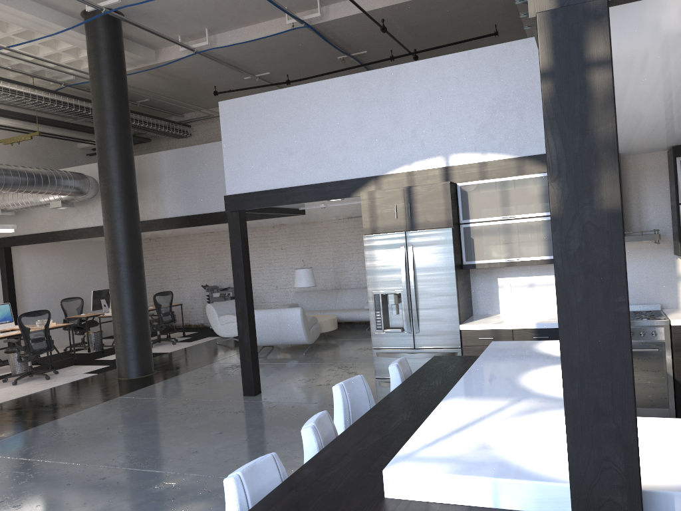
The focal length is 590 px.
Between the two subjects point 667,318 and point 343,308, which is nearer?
point 667,318

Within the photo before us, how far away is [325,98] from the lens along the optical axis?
641 cm

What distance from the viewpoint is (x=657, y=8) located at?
5.58 feet

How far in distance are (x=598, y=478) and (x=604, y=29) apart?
105 cm

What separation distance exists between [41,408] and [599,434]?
24.3 ft

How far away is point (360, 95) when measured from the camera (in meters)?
6.25

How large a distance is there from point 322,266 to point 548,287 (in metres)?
7.77

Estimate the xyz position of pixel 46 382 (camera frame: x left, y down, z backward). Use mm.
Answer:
(4418, 1779, -8873)

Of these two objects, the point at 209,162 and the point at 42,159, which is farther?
the point at 42,159

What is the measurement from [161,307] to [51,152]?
4.50 metres

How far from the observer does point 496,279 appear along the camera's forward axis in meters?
5.83

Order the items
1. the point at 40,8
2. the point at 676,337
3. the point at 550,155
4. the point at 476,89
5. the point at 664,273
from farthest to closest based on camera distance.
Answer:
1. the point at 40,8
2. the point at 476,89
3. the point at 664,273
4. the point at 676,337
5. the point at 550,155

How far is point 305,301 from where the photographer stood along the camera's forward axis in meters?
12.8

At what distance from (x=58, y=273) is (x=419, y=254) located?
33.5 feet

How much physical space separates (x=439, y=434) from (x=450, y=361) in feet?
5.69

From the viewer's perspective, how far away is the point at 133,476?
15.4 feet

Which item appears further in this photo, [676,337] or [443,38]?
[443,38]

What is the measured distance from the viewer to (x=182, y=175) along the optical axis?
9.62 metres

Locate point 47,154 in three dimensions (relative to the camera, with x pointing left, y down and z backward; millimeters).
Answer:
(6390, -2397, -12864)

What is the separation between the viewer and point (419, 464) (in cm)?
189

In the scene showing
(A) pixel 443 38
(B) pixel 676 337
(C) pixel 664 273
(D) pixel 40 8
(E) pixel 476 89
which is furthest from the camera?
(A) pixel 443 38

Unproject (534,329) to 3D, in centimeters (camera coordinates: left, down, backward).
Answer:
(-167, 55, -508)

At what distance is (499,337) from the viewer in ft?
17.0
